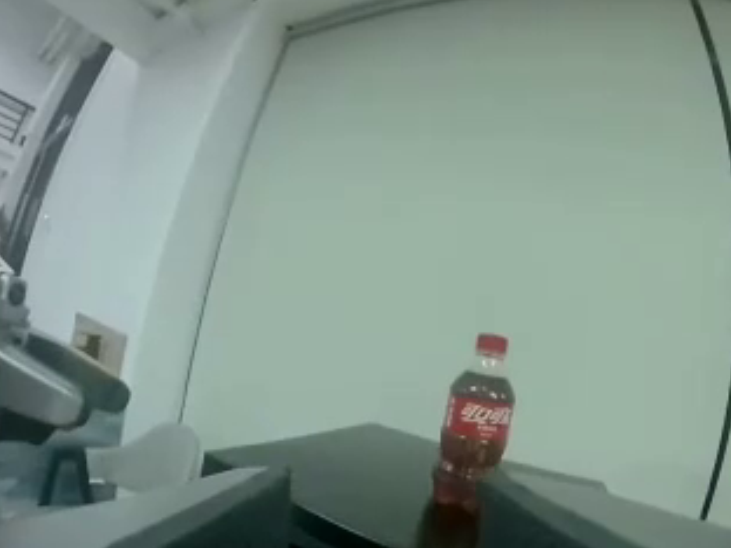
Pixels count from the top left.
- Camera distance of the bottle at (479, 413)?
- Around 28.6 cm.
